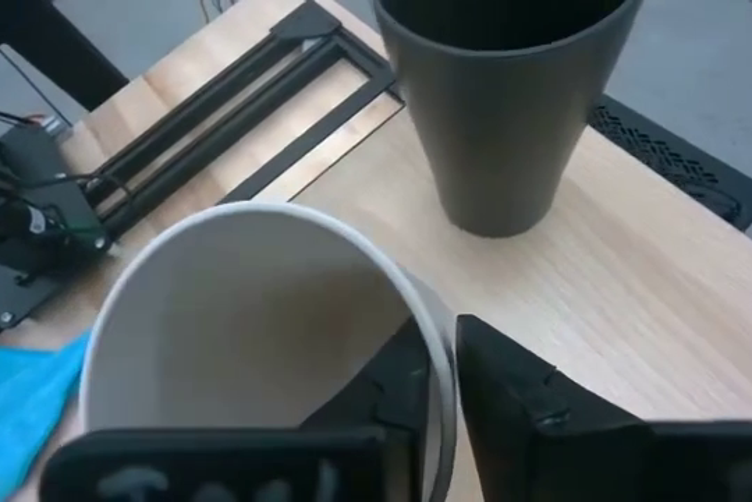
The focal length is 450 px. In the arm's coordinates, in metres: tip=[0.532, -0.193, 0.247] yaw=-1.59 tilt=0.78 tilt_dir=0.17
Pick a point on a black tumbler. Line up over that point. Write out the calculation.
Black tumbler: at (502, 62)
Where the gripper would land: (461, 386)
Offset right in the picture ≈ 0.019 m
Offset up in the picture ≈ 0.061 m
Picture right, in the arm's axes = (cos(yaw), sin(yaw)) = (cos(-1.59), sin(-1.59)) = (-0.019, -1.000)
Picture up, in the arm's axes = (-sin(yaw), cos(yaw)) = (1.000, -0.019)
Move = offset right × picture right + offset up × picture up = 0.019 × (-0.019, -1.000) + 0.061 × (1.000, -0.019) = (0.061, -0.020) m
New position = tip + move = (0.532, -0.193) + (0.061, -0.020) = (0.593, -0.213) m
Distance to move = √(0.061² + (-0.020)²) = 0.064 m
Lined up before moving (within 0.02 m)? 0.064 ≥ 0.02, so no
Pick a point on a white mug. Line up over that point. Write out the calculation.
White mug: at (261, 300)
Where the gripper would land: (461, 386)
Offset right in the picture ≈ -0.060 m
Offset up in the picture ≈ 0.018 m
Picture right, in the arm's axes = (cos(yaw), sin(yaw)) = (cos(-1.59), sin(-1.59)) = (-0.019, -1.000)
Picture up, in the arm's axes = (-sin(yaw), cos(yaw)) = (1.000, -0.019)
Move = offset right × picture right + offset up × picture up = -0.060 × (-0.019, -1.000) + 0.018 × (1.000, -0.019) = (0.019, 0.060) m
New position = tip + move = (0.532, -0.193) + (0.019, 0.060) = (0.551, -0.133) m
Distance to move = √(0.019² + 0.060²) = 0.063 m
Lined up before moving (within 0.02 m)? 0.063 ≥ 0.02, so no
